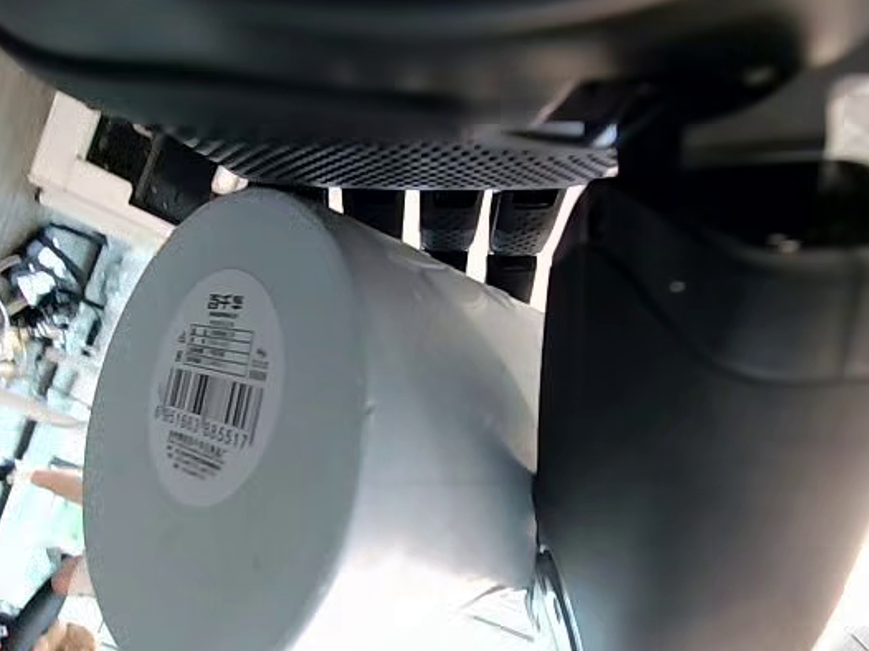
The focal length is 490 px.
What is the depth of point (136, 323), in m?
0.088
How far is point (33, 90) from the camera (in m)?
1.219
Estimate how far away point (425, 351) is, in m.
0.061
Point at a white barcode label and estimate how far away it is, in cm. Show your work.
Pixel: (220, 367)
Edge pixels: (211, 502), (225, 271)
Size in pixels = √((225 − 211)² + (502 − 271)²) = 231 px
True size ≈ 3.3 cm
Depth = focal length × true size ÷ size in pixels = 490 × 3.3 ÷ 231 = 7.0 cm
